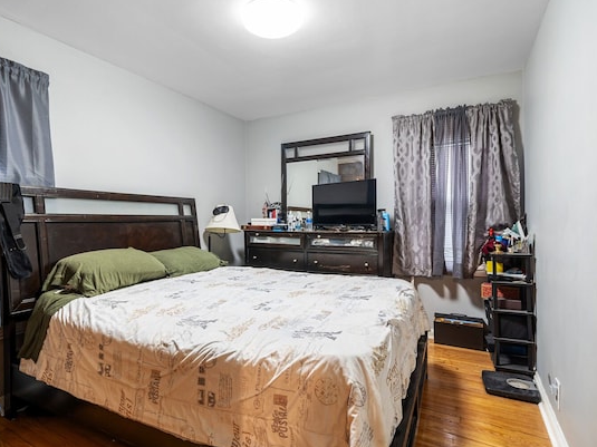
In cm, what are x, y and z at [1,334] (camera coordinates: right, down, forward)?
(-204, 77, 218)

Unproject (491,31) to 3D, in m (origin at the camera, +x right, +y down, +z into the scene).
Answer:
(1.47, -1.46, 2.54)

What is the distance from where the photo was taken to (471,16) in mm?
2336

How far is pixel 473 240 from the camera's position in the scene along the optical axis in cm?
331

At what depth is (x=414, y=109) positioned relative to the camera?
12.1 ft

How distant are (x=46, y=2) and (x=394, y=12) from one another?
7.58 feet

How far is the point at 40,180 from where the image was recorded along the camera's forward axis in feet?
7.65

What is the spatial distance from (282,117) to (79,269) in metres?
3.20

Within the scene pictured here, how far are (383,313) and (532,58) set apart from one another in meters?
2.57

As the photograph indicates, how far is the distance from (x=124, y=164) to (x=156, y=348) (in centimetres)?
222

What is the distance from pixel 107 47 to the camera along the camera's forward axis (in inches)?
104

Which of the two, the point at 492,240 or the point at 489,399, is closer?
the point at 489,399

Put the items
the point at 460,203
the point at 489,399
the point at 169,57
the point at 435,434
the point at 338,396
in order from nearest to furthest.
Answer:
the point at 338,396 → the point at 435,434 → the point at 489,399 → the point at 169,57 → the point at 460,203

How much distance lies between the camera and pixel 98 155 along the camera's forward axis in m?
2.83

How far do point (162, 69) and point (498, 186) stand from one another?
11.2ft

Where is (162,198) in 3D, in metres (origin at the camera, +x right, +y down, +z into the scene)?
(-1.41, -0.25, 3.33)

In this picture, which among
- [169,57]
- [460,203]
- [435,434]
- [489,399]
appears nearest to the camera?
[435,434]

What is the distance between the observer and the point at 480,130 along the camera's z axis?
10.8ft

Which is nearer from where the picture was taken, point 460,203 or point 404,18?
point 404,18

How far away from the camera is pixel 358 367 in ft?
3.70

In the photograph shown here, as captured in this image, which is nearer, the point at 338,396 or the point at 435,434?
the point at 338,396

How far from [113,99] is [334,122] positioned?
2465 millimetres

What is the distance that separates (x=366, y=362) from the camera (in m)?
1.15
